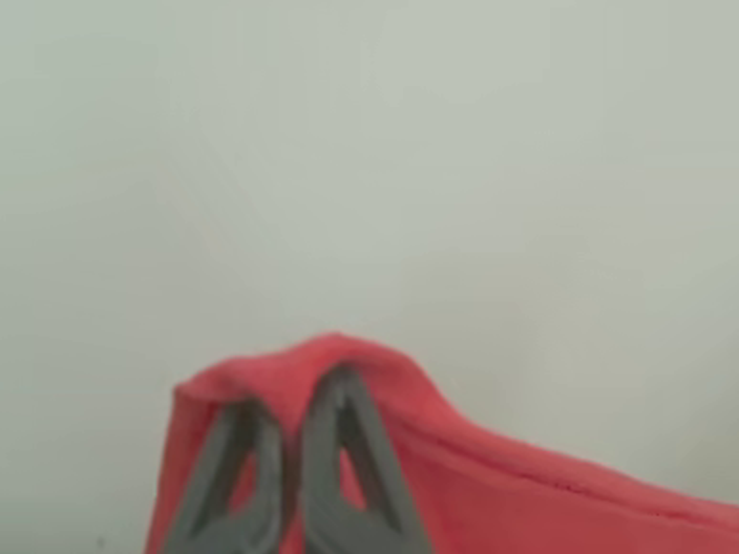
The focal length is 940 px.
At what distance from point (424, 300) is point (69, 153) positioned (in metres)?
0.23

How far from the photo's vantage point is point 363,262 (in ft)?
1.65

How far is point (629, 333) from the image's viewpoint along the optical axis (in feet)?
2.10

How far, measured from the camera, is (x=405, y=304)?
0.53 metres

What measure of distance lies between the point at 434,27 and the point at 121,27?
14.9cm

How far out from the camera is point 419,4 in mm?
439

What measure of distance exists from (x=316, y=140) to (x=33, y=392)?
186 millimetres

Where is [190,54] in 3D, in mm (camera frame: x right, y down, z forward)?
(-76, -94, 399)

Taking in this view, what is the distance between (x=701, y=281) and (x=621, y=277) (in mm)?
63

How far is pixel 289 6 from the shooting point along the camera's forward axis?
1.344 ft

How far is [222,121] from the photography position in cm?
42.2

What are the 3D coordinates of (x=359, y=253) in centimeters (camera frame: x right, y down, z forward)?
(-0.5, -1.2, 49.9)

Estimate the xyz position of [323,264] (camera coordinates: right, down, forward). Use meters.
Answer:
(-0.023, -0.006, 0.491)

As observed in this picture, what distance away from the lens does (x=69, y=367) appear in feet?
1.47

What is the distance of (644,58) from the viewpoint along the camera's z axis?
0.52 m

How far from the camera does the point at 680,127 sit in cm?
56.2
